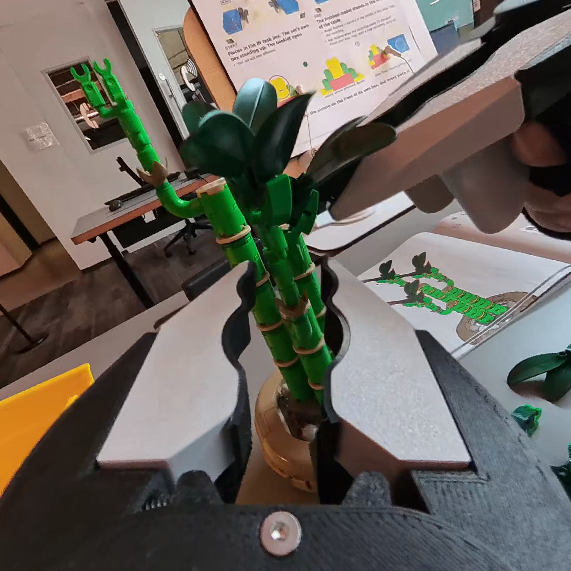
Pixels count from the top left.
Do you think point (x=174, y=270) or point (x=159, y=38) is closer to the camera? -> point (x=174, y=270)
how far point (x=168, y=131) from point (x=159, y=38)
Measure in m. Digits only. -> 0.91
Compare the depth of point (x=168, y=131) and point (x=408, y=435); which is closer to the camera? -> point (x=408, y=435)
